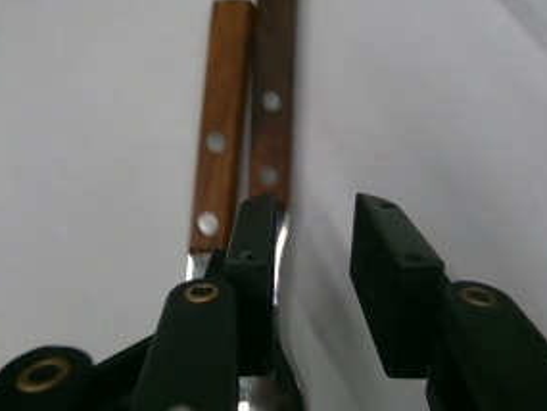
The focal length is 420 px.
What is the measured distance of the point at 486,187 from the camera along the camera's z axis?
132 mm

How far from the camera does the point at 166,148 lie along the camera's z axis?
14.7 cm

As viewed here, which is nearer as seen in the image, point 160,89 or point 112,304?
point 112,304

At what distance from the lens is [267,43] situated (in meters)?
0.15

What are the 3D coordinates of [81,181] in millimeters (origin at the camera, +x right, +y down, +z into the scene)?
(-68, -9, 147)

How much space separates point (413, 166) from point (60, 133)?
0.416 ft

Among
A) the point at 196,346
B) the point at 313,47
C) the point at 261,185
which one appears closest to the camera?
the point at 196,346

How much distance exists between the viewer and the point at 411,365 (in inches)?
2.94

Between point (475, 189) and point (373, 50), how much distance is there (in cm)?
6.1

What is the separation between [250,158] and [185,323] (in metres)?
0.08

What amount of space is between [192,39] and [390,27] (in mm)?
75

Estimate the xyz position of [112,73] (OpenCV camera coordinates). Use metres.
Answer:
(-0.062, -0.051, 0.159)

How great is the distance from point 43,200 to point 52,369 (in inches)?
4.13

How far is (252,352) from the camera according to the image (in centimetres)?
7.3

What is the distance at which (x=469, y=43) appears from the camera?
0.486 feet

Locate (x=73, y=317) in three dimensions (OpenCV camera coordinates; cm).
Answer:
(-6.3, 3.6, 13.2)

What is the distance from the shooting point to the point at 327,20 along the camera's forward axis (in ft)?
0.52

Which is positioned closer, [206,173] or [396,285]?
[396,285]

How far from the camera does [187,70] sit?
0.16 metres

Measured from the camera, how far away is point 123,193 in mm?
144

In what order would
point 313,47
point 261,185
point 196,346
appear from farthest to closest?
point 313,47, point 261,185, point 196,346

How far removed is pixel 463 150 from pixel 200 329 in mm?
111
